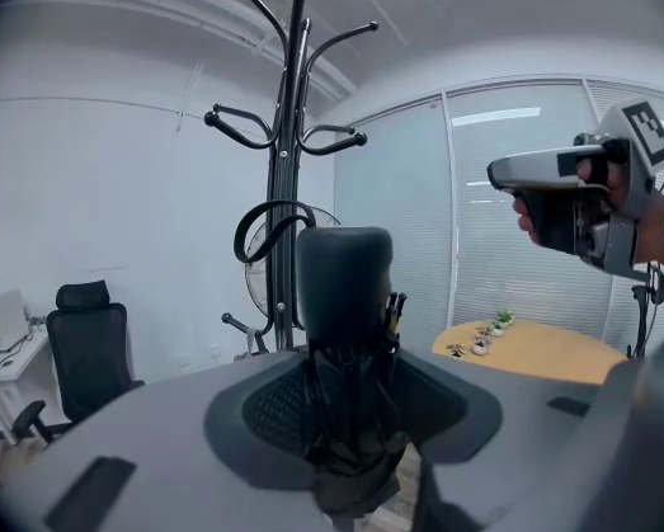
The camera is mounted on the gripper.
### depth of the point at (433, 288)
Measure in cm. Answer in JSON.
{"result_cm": 125.9}

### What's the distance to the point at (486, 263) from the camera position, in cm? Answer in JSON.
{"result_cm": 99.8}

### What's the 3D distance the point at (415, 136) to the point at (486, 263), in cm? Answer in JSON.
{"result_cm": 108.6}

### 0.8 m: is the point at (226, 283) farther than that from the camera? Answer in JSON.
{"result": true}

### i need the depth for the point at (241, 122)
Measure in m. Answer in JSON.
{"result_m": 1.338}

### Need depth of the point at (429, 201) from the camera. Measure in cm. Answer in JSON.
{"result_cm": 121.3}

